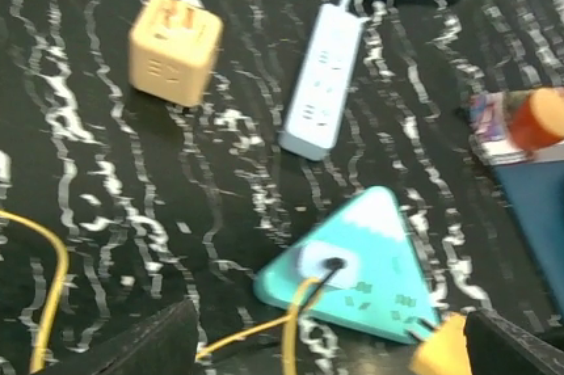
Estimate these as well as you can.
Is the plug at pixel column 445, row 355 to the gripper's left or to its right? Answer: I'm going with right.
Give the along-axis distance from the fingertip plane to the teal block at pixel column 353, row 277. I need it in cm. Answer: 14 cm ahead.
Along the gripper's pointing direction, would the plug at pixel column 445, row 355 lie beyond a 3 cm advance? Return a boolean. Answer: true
